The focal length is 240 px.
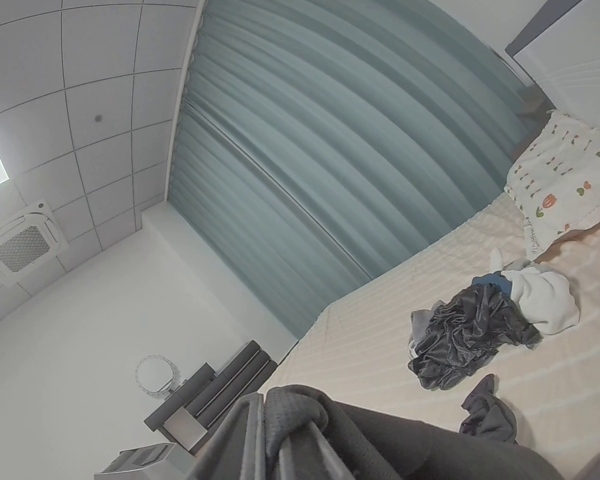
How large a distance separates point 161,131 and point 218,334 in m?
2.69

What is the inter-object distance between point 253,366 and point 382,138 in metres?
2.80

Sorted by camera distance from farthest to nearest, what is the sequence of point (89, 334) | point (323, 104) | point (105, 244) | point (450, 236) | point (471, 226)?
point (105, 244) > point (89, 334) > point (323, 104) > point (450, 236) > point (471, 226)

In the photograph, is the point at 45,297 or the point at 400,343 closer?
the point at 400,343

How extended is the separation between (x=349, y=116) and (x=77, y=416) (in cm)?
414.3

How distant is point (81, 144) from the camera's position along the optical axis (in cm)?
161.8

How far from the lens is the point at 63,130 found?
4.489 ft

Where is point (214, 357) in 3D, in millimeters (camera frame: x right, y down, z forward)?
(-1111, 1564, 2874)

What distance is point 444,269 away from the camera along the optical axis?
992 millimetres

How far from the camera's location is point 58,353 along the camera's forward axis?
1908 mm

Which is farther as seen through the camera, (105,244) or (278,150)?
(105,244)

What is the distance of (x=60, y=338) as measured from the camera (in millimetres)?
2012

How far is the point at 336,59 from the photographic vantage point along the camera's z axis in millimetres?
1429

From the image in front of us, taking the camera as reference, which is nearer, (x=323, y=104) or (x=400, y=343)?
(x=400, y=343)

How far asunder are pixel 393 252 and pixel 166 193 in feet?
10.42

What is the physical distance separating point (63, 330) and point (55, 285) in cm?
66.7

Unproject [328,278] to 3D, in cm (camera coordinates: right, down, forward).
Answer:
(28.1, 36.9, 238.4)

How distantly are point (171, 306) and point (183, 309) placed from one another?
0.17m

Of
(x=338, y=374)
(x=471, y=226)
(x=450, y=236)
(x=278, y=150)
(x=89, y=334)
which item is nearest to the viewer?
(x=338, y=374)

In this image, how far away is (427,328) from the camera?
597 millimetres

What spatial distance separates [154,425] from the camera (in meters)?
1.78

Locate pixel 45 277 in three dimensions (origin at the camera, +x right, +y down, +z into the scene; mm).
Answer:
(-3286, 391, 2089)

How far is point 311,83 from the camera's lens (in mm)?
1596
